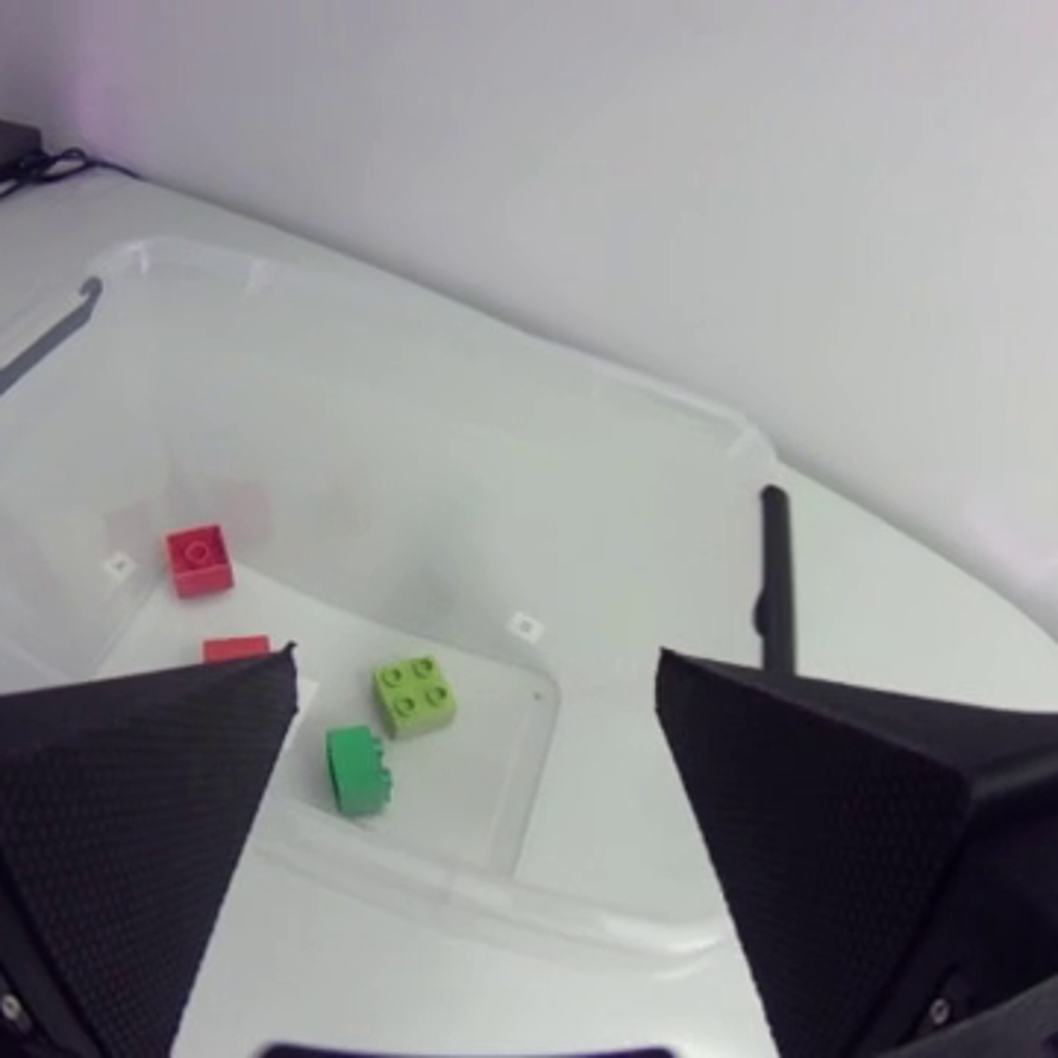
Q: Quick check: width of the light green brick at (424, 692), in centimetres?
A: 3.4 centimetres
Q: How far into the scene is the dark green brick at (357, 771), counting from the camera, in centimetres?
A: 25.9 centimetres
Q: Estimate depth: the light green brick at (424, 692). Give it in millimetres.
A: 309 millimetres
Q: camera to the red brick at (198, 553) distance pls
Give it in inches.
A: 13.3 inches
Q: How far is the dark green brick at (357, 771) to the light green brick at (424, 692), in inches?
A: 2.3 inches
